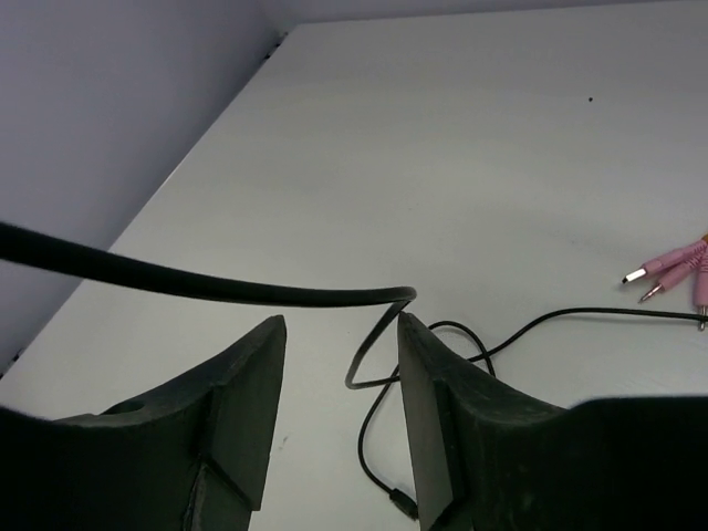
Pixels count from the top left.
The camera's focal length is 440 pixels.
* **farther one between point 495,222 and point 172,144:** point 172,144
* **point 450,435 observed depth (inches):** 2.8
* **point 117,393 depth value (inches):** 17.7
